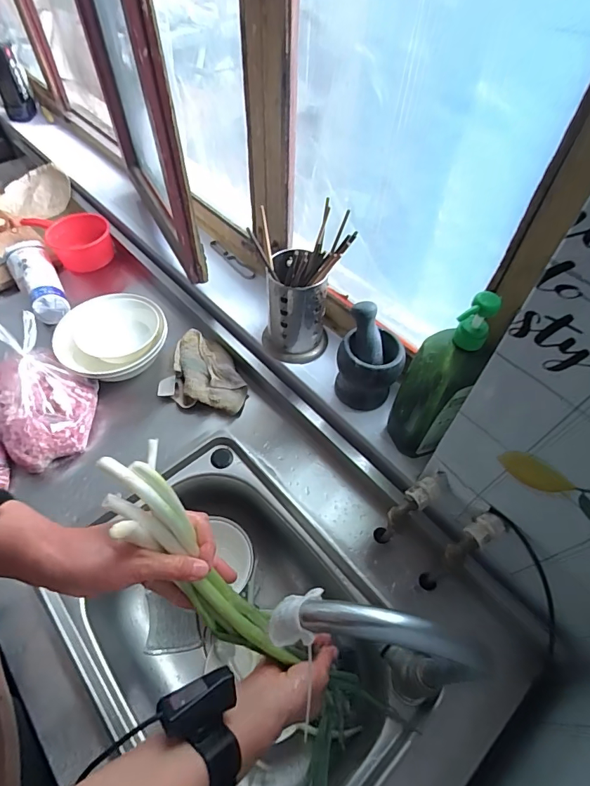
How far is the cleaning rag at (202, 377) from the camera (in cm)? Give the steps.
Edges: (173, 360), (248, 394)
Actual span ≈ 15.8 cm
Span in pixels = √((248 − 173)² + (394 − 360)²) = 82 px
Focal length ≈ 420 px
Depth = focal length × actual span ÷ span in pixels = 420 × 15.8 ÷ 82 = 80.9 cm
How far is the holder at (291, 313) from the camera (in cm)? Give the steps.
Edges: (299, 249), (291, 363)
Actual span ≈ 19.9 cm
Span in pixels = √((299 − 291)² + (363 − 249)²) = 114 px
Depth = focal length × actual span ÷ span in pixels = 420 × 19.9 ÷ 114 = 73.3 cm
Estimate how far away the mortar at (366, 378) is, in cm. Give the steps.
Edges: (354, 329), (354, 410)
Actual span ≈ 13.2 cm
Span in pixels = 410 − 329 = 81 px
Depth = focal length × actual span ÷ span in pixels = 420 × 13.2 ÷ 81 = 68.4 cm
